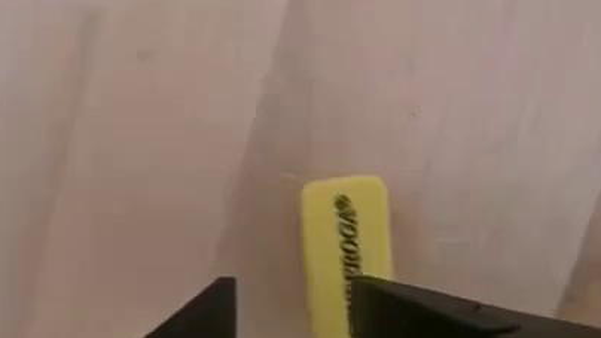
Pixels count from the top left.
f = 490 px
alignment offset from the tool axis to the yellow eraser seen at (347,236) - right by 0.5 inches, up by 0.4 inches
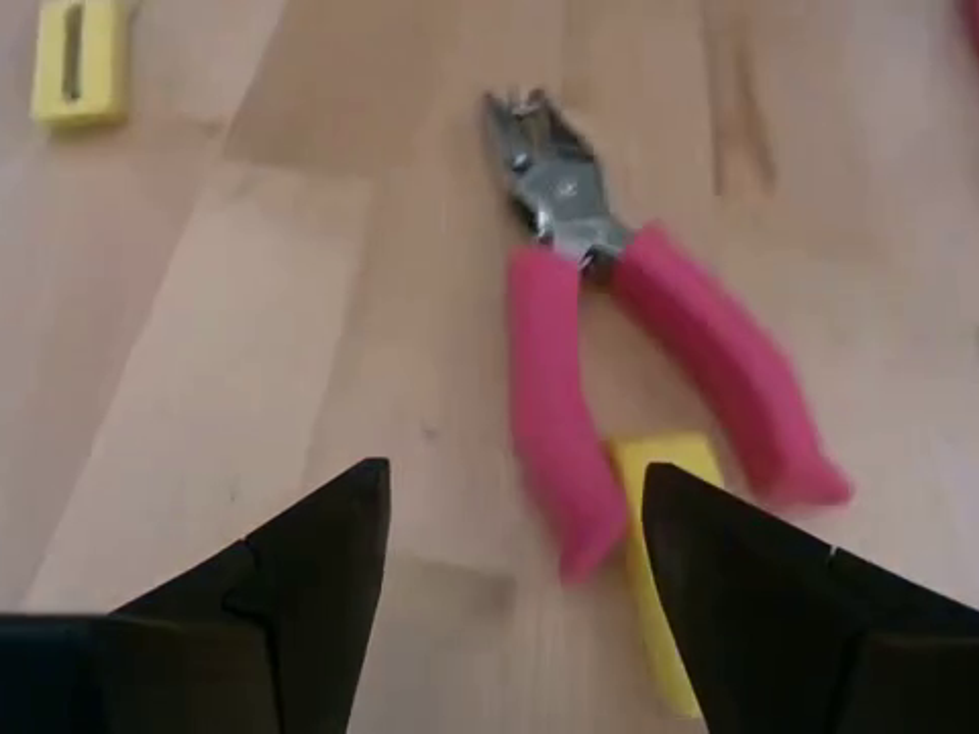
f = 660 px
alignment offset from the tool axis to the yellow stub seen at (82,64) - left by 4.8 inches, up by 3.0 inches
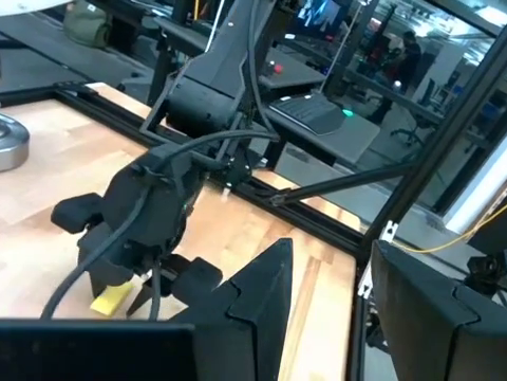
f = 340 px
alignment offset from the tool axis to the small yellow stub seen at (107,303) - left by 9.0 inches, down by 7.6 inches
